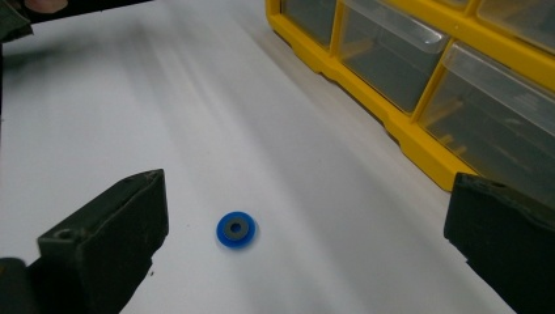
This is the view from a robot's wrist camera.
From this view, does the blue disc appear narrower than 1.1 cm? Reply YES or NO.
NO

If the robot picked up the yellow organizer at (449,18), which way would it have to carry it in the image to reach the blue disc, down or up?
down

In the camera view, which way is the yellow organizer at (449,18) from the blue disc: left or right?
right

